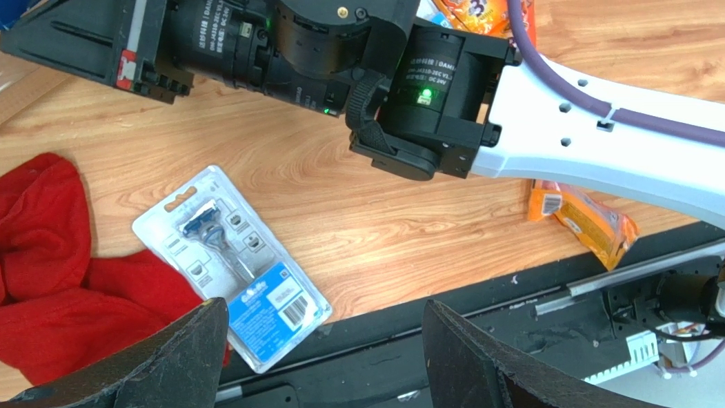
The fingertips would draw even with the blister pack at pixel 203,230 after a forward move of 22 cm.
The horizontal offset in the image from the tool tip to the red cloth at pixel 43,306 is 23 cm to the left.
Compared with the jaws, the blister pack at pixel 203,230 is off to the left.
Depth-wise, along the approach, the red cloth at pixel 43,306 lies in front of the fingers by 12 cm.
